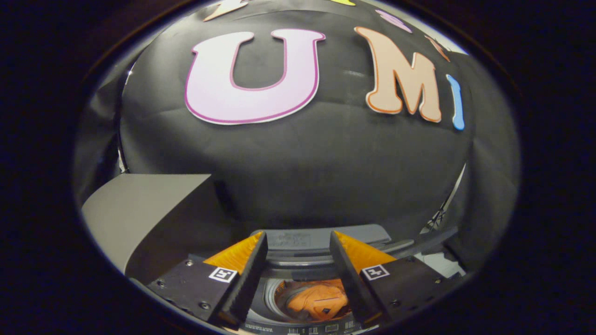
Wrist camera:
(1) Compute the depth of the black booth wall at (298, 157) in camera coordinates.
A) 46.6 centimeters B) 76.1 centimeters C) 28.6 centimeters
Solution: C
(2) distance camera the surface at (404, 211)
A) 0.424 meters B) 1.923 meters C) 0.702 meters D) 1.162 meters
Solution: A
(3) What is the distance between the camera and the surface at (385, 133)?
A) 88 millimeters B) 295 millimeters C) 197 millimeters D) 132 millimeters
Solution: B
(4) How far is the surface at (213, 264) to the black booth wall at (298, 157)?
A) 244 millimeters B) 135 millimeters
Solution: A
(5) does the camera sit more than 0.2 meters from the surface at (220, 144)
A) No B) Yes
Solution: B
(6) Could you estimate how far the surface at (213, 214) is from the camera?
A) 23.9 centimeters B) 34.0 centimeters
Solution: A
